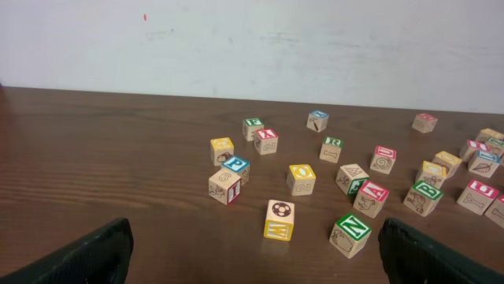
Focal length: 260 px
(1) For my lab report, what is the width of the pale block located at column 350, row 233? In metres, please. Just the number.
Solution: 0.037
(2) Estimate the true distance between the plain-sided block located at column 331, row 148 and the pale block located at column 350, row 233. In metres, please. Just the number.
Solution: 0.170
